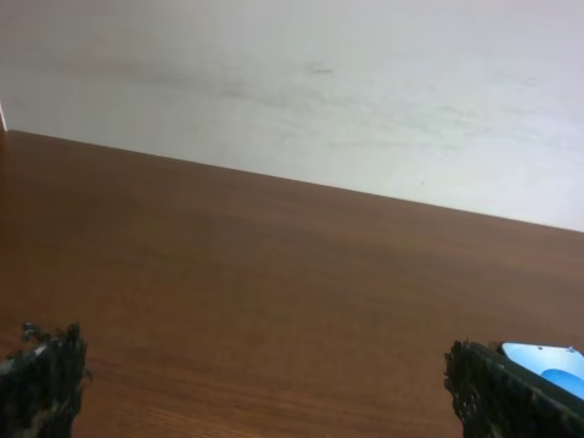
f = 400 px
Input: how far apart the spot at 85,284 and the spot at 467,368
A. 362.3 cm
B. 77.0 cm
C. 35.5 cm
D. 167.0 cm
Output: C.
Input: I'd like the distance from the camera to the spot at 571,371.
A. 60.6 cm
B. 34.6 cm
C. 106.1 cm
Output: B.
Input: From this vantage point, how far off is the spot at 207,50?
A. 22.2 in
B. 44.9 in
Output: A.
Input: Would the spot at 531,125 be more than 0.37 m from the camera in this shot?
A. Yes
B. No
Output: A.
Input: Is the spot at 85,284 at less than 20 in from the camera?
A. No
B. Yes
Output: B.
